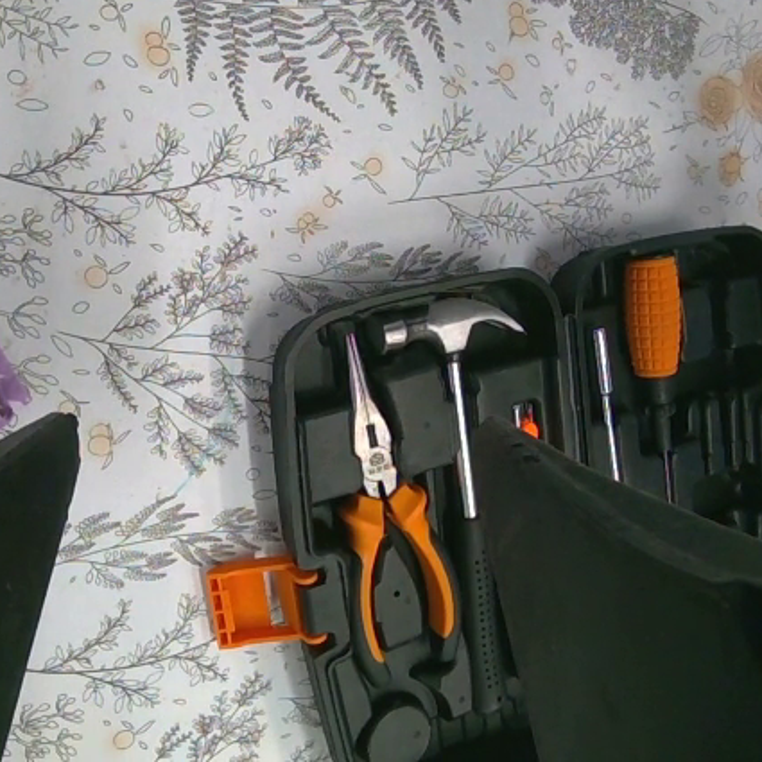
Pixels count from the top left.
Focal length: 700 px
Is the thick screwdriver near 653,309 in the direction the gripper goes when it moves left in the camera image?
no
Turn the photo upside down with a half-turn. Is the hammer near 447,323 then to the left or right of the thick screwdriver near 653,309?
right
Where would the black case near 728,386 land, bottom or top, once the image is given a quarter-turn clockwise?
bottom
